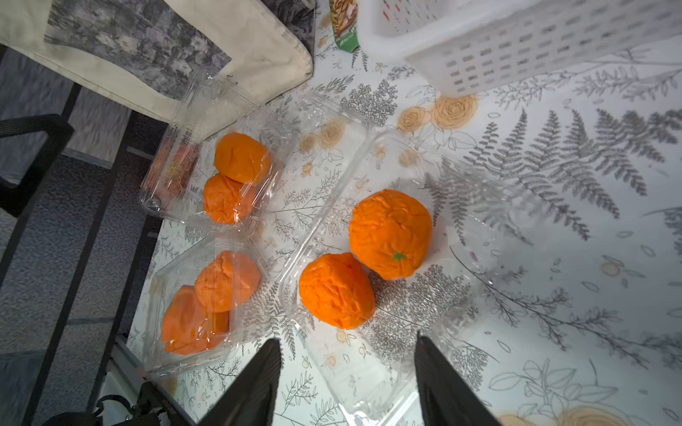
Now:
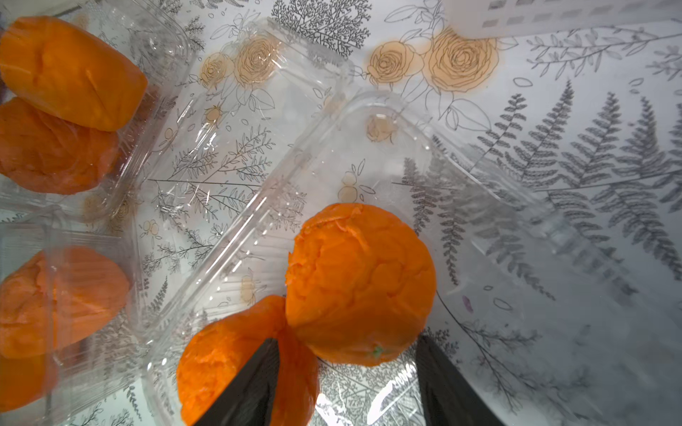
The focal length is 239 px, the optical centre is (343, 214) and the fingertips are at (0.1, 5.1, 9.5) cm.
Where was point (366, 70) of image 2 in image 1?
[396, 126]
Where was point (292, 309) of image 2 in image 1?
[357, 245]
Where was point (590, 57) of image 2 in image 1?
[535, 93]
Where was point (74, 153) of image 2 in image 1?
[239, 199]
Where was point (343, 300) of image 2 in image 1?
[375, 227]
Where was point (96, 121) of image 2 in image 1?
[250, 180]
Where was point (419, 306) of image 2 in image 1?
[416, 229]
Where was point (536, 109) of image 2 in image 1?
[504, 129]
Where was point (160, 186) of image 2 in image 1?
[276, 215]
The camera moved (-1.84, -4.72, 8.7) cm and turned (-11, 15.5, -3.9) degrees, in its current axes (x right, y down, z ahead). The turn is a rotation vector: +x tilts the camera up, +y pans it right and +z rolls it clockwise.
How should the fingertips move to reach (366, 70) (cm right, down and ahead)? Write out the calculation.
Same point in image 1: (396, 126)
Lens distortion: small
With the camera's turn undone = (396, 126) rotated by (11, -15.5, 3.9) degrees = (340, 74)
Parallax in x = 340 - 366 = -26 px
Pixels from centre = 340 - 343 = -3 px
Depth = (focal length × move right - pixels from centre × move ahead) / parallax = (239 × (-1.84) - (-3) × 8.7) / (-26) = (-439.76 - (-26.1)) / (-26) = -413.66 / (-26) = 15.9 cm
Right of the camera ≈ 1.5 cm
Down from the camera ≈ -9.0 cm
Offset = (right, down, depth) - fingertips = (1.5, -9.0, 15.9) - (0.1, 5.1, 9.5) = (1.4, -14.1, 6.4) cm
Between the fingers? no
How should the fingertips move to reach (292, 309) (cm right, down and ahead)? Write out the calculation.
Same point in image 1: (357, 245)
Lens distortion: small
With the camera's turn undone = (357, 245) rotated by (11, -15.5, 3.9) degrees = (291, 197)
Parallax in y = 197 - 309 = -112 px
Pixels from centre = 197 - 214 = -17 px
Depth = (focal length × move down - pixels from centre × move ahead) / parallax = (239 × (-4.72) - (-17) × 8.7) / (-112) = (-1128.08 - (-147.9)) / (-112) = -980.18 / (-112) = 8.8 cm
Right of the camera ≈ -1.9 cm
Down from the camera ≈ 3.3 cm
Offset = (right, down, depth) - fingertips = (-1.9, 3.3, 8.8) - (0.1, 5.1, 9.5) = (-2.0, -1.8, -0.7) cm
Between the fingers? no
